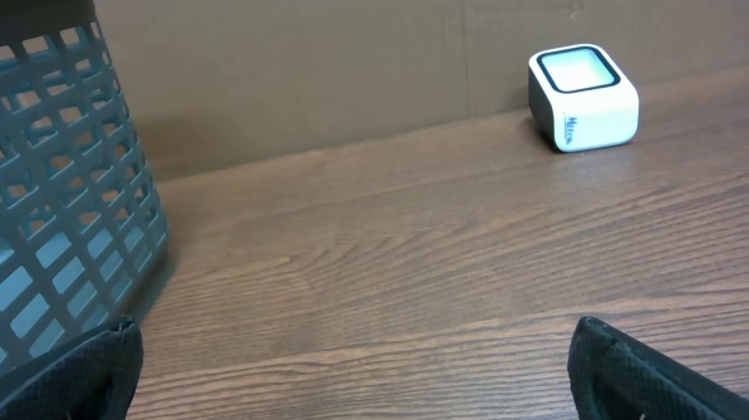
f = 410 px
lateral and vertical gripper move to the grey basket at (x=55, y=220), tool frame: left: 19 centimetres, then down: 6 centimetres
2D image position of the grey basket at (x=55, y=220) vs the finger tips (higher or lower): higher
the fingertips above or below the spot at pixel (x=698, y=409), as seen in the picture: above
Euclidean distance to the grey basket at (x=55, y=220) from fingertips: 26 centimetres
